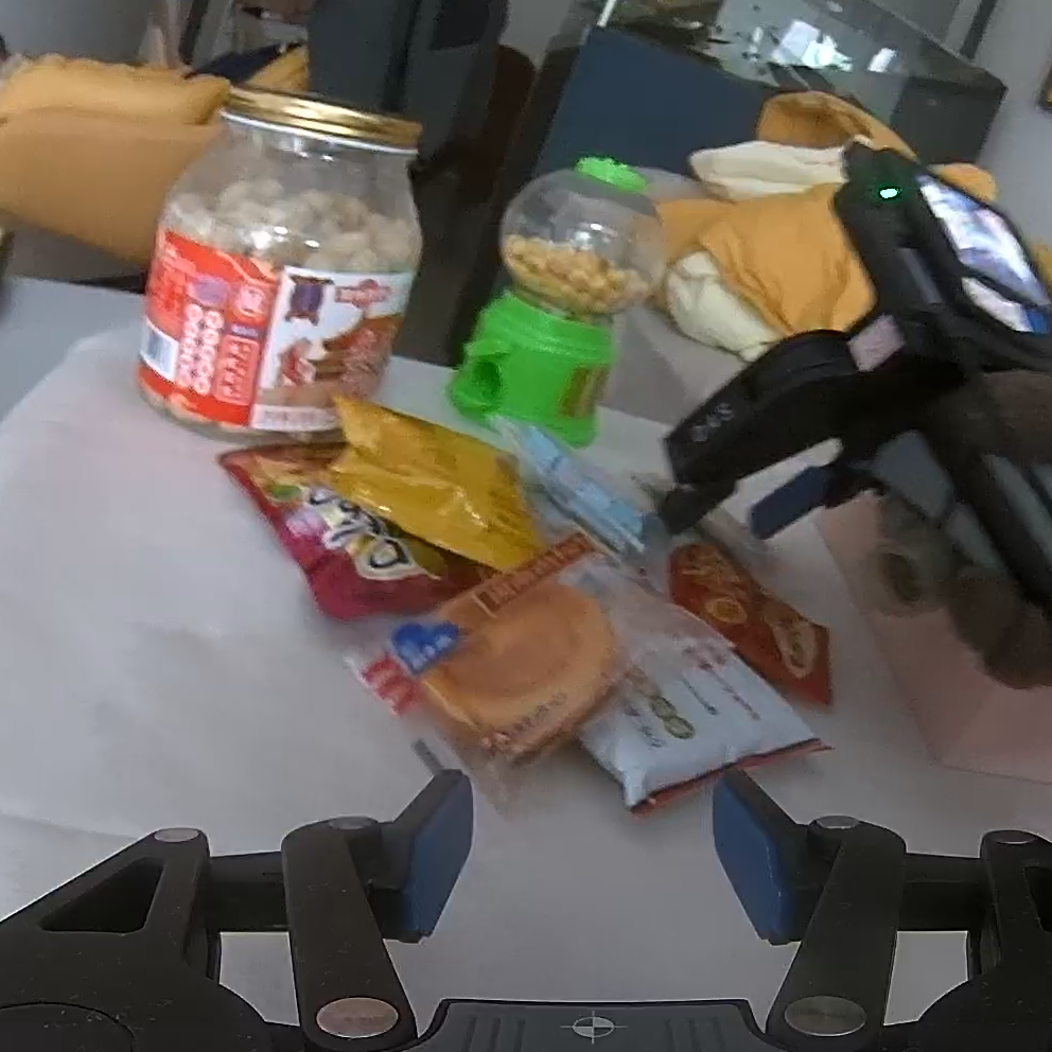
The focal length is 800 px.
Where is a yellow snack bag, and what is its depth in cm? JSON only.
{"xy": [442, 486], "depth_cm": 25.4}
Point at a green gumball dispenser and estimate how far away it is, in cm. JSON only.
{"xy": [578, 237], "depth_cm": 36.0}
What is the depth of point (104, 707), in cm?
17.5
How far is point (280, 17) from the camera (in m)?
3.50
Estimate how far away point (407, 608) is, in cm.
24.1
